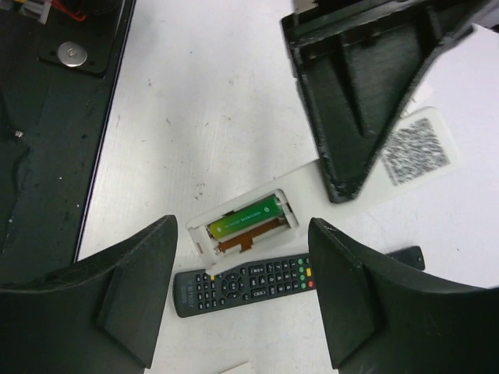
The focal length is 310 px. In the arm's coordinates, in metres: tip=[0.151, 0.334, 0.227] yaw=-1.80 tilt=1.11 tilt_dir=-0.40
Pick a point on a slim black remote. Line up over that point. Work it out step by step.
Slim black remote: pixel (257, 280)
Spot straight below the gripper: (225, 228)
Offset right in the picture ≈ 0.091 m
Offset up in the picture ≈ -0.046 m
Picture right, in the arm's axes = (cos(yaw), sin(yaw)) = (cos(-1.80), sin(-1.80)) = (-0.227, -0.974)
Picture up, in the arm's axes = (-sin(yaw), cos(yaw)) = (0.974, -0.227)
Move = offset right × picture right + offset up × picture up = 0.091 × (-0.227, -0.974) + (-0.046) × (0.974, -0.227) = (-0.065, -0.078) m
Goal = tip + move = (0.151, 0.334) + (-0.065, -0.078) = (0.086, 0.256) m
Distance to move = √((-0.065)² + (-0.078)²) = 0.102 m
Lined up before moving (within 0.02 m)? 0.102 ≥ 0.02, so no
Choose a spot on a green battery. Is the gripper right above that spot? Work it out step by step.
Green battery: pixel (267, 208)
Spot straight below the gripper: (225, 228)
Offset right in the picture ≈ 0.018 m
Offset up in the picture ≈ 0.010 m
Picture right, in the arm's axes = (cos(yaw), sin(yaw)) = (cos(-1.80), sin(-1.80)) = (-0.227, -0.974)
Picture up, in the arm's axes = (-sin(yaw), cos(yaw)) = (0.974, -0.227)
Move = offset right × picture right + offset up × picture up = 0.018 × (-0.227, -0.974) + 0.010 × (0.974, -0.227) = (0.006, -0.020) m
Goal = tip + move = (0.151, 0.334) + (0.006, -0.020) = (0.157, 0.314) m
Distance to move = √(0.006² + (-0.020)²) = 0.021 m
Lined up (within 0.02 m)? 0.021 ≥ 0.02, so no
